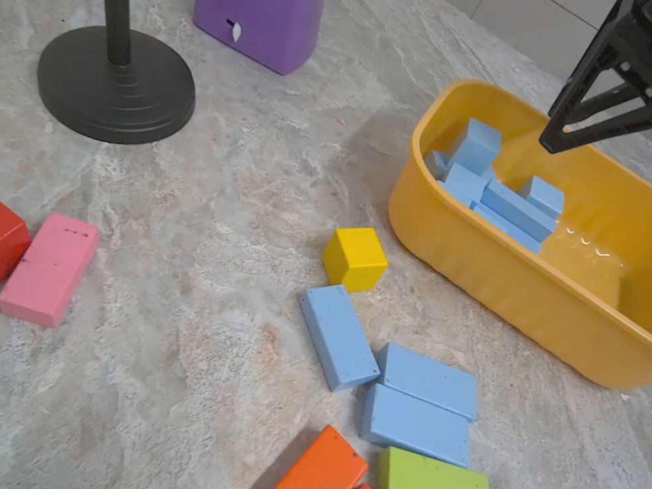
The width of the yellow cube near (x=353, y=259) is 0.041 meters.
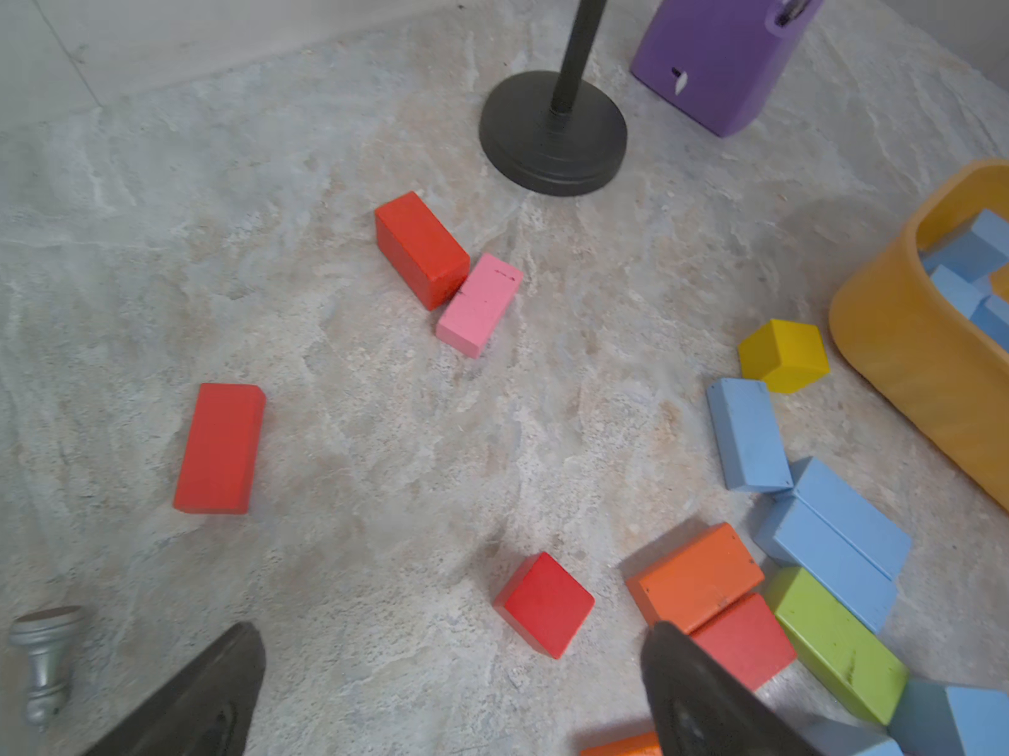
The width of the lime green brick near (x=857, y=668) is 0.032 meters.
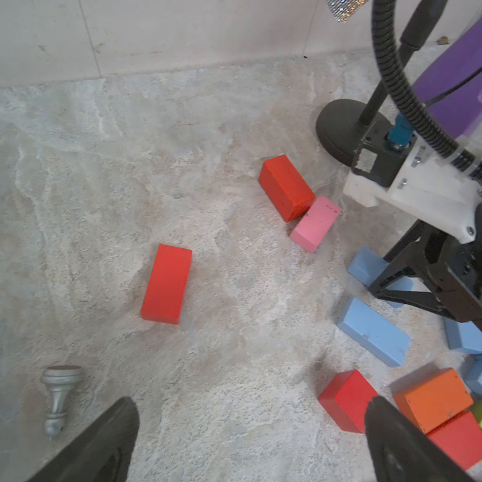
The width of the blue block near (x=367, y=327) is 0.031 meters.
